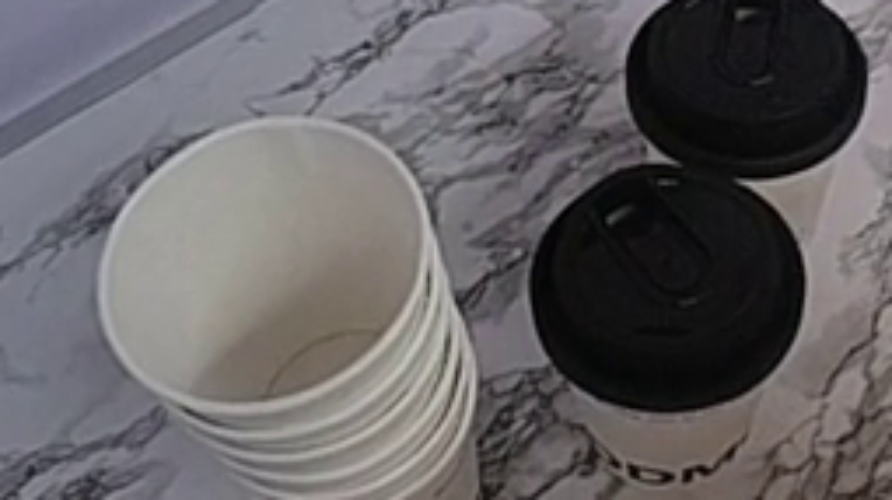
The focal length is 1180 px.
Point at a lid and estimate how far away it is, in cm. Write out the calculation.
Pixel: (666, 274)
Endpoints: (529, 288), (802, 288)
Apparent size = 802 - 529 = 273 px
True size: about 8.7 cm
Depth = focal length * true size / apparent size = 1180 * 8.7 / 273 = 37.6 cm
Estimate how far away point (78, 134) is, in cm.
62.3
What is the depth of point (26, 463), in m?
0.499
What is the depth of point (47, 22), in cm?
63.1
